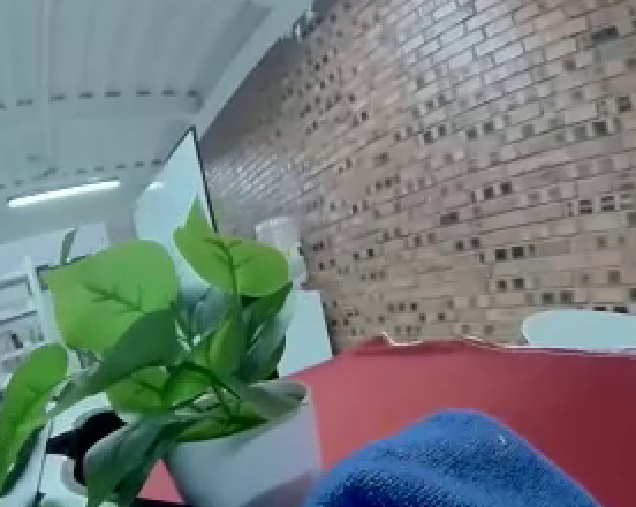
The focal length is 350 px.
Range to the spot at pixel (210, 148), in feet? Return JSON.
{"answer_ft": 12.1}

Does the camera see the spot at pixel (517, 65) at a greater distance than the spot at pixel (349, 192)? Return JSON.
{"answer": false}

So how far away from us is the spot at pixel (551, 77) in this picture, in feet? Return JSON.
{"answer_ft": 4.1}

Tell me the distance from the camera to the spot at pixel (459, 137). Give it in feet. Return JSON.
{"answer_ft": 5.2}

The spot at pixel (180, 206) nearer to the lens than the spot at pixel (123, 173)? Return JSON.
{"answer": true}

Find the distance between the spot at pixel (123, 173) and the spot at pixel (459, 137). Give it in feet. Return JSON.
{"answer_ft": 16.3}

